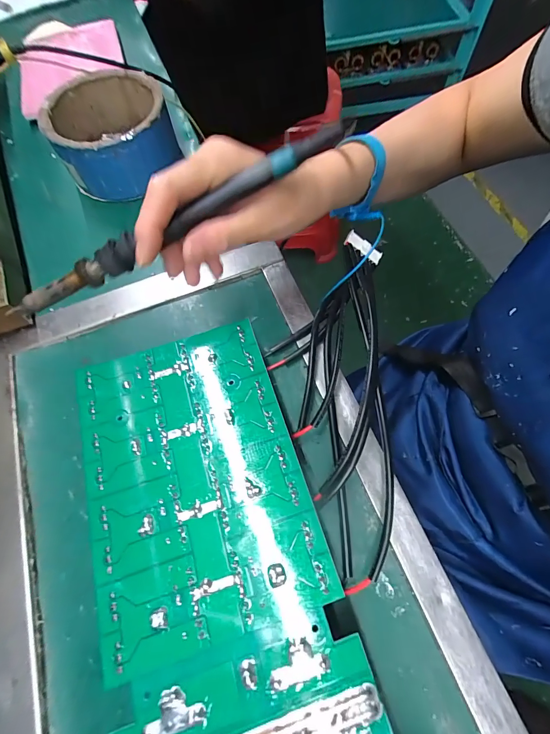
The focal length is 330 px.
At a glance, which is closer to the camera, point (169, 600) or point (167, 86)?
point (169, 600)

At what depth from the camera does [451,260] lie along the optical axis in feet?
4.179

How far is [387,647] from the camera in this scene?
0.209m

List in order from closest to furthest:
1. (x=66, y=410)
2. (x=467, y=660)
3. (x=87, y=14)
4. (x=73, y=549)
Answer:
(x=467, y=660) < (x=73, y=549) < (x=66, y=410) < (x=87, y=14)

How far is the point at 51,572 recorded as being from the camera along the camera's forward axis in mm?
233

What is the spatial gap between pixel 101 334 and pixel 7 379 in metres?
0.086

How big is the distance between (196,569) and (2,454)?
197mm

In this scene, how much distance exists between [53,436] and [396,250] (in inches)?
50.81

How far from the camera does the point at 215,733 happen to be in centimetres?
15.6

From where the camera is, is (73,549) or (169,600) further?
(73,549)

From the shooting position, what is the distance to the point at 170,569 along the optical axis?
18.3 centimetres

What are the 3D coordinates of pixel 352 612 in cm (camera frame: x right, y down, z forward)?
(5.1, 16.1, 21.5)

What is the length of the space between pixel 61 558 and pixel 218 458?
148 millimetres

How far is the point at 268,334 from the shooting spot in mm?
298

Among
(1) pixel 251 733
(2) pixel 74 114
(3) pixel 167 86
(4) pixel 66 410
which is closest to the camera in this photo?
(1) pixel 251 733

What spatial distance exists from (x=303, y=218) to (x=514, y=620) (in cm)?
40.7

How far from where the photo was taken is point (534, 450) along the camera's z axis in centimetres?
20.5

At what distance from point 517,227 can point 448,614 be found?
5.133 ft

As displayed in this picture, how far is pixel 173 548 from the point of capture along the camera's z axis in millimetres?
187

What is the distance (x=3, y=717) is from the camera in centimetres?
19.9

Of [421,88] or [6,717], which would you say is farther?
[421,88]

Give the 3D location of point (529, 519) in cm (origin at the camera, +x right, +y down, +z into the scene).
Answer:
(19.4, 11.6, 24.9)

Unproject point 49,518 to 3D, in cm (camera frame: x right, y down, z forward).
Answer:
(-16.9, 11.4, 24.6)
